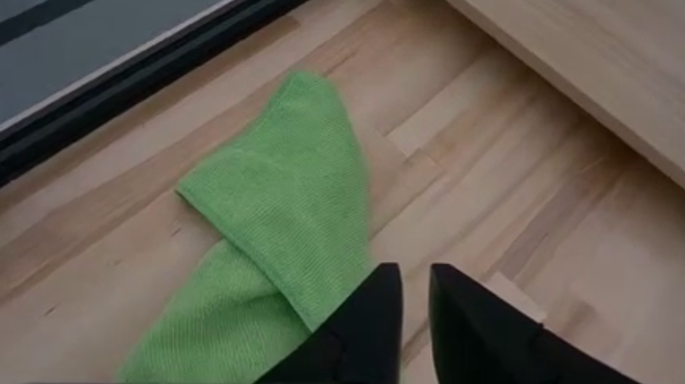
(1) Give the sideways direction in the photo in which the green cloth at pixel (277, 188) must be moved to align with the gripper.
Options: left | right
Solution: right
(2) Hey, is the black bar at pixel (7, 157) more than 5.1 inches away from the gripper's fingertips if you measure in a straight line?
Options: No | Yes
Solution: Yes
